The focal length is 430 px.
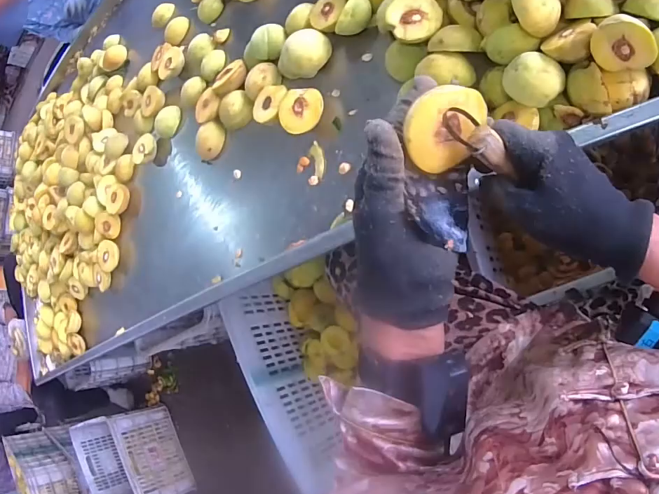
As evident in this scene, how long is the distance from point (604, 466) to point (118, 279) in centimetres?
94.0

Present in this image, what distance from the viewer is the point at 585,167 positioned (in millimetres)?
240

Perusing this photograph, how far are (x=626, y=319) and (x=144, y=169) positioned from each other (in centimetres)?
84.8

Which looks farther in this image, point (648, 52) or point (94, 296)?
point (94, 296)

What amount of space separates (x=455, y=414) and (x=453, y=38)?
0.376m

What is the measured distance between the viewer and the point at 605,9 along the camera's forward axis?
1.015ft

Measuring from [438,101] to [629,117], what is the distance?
0.209 m

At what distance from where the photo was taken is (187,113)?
0.734 meters

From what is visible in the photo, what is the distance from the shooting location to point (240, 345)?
83.7 cm

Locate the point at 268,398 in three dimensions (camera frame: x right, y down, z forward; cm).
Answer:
(-13.0, 29.2, 80.7)

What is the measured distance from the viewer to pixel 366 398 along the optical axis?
1.045ft

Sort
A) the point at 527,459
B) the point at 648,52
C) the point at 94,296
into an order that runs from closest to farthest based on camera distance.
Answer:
the point at 527,459 → the point at 648,52 → the point at 94,296

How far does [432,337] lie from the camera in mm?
314

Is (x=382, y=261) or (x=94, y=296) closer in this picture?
(x=382, y=261)

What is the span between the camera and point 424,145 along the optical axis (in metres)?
0.289

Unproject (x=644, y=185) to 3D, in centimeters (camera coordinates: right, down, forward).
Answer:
(48.2, -10.0, 53.5)

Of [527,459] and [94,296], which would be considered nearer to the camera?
[527,459]

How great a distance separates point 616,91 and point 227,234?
569 mm

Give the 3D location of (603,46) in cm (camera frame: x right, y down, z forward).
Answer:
(23.8, -18.9, 30.4)

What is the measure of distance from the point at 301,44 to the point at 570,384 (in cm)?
51.6

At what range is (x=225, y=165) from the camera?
68.5 cm

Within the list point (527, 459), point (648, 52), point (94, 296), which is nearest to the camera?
point (527, 459)

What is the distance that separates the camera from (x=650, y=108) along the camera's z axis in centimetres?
30.6
